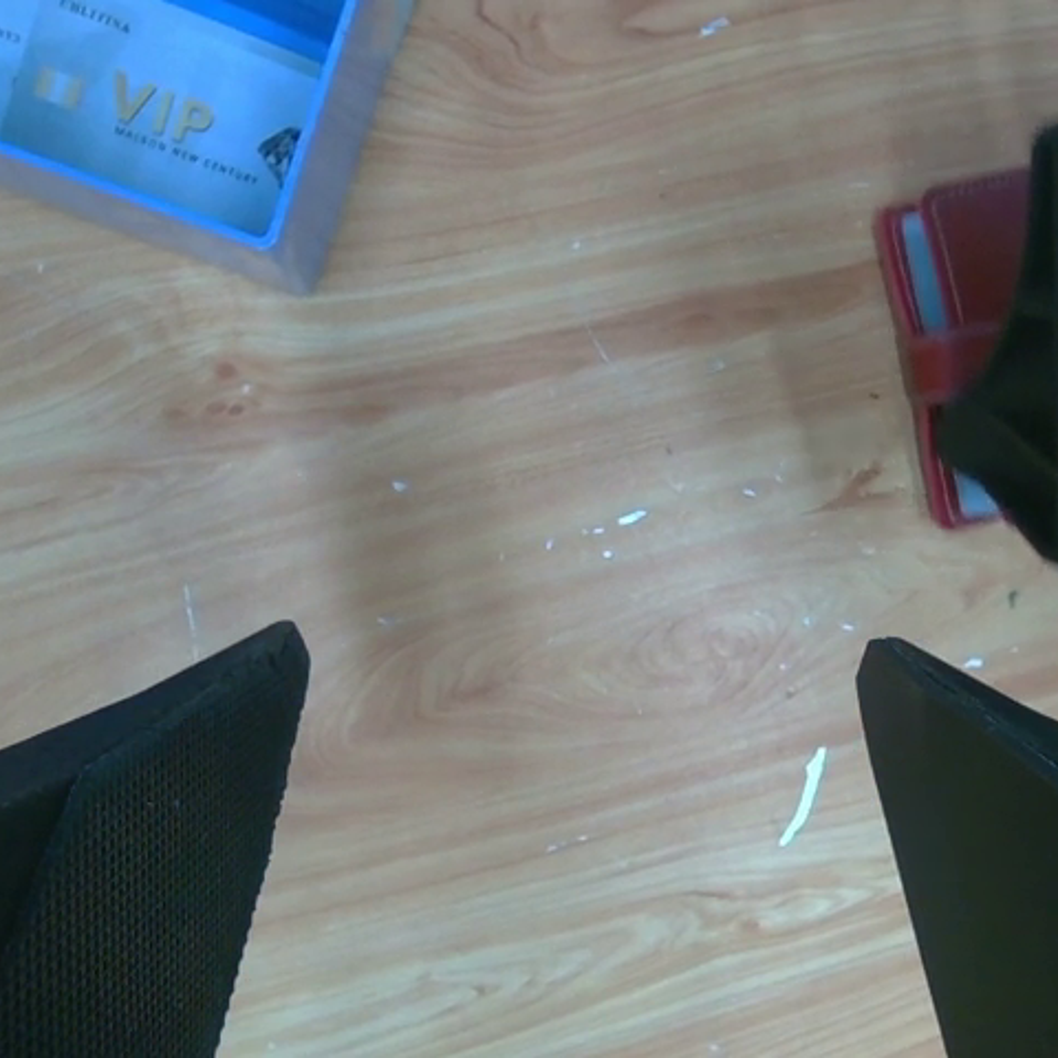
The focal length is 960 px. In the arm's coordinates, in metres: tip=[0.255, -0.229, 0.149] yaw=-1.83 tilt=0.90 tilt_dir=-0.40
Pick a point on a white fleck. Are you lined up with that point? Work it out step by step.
White fleck: at (814, 770)
Spot straight below the gripper: (506, 604)
Gap right in the image ≈ 0.100 m
Gap up in the image ≈ -0.052 m
Image right, in the arm's axes = (cos(yaw), sin(yaw)) = (cos(-1.83), sin(-1.83)) = (-0.256, -0.967)
Image up, in the arm's axes = (-sin(yaw), cos(yaw)) = (0.967, -0.256)
Move = gap right × image right + gap up × image up = 0.100 × (-0.256, -0.967) + (-0.052) × (0.967, -0.256) = (-0.076, -0.083) m
Goal = tip + move = (0.255, -0.229) + (-0.076, -0.083) = (0.179, -0.312) m
Distance to move = √((-0.076)² + (-0.083)²) = 0.113 m
Lined up (within 0.02 m)? 0.113 ≥ 0.02, so no
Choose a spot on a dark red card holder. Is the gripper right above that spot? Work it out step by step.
Dark red card holder: at (970, 210)
Spot straight below the gripper: (506, 604)
Gap right in the image ≈ 0.130 m
Gap up in the image ≈ 0.118 m
Image right, in the arm's axes = (cos(yaw), sin(yaw)) = (cos(-1.83), sin(-1.83)) = (-0.256, -0.967)
Image up, in the arm's axes = (-sin(yaw), cos(yaw)) = (0.967, -0.256)
Move = gap right × image right + gap up × image up = 0.130 × (-0.256, -0.967) + 0.118 × (0.967, -0.256) = (0.081, -0.156) m
Goal = tip + move = (0.255, -0.229) + (0.081, -0.156) = (0.336, -0.385) m
Distance to move = √(0.081² + (-0.156)²) = 0.176 m
Lined up (within 0.02 m)? 0.176 ≥ 0.02, so no
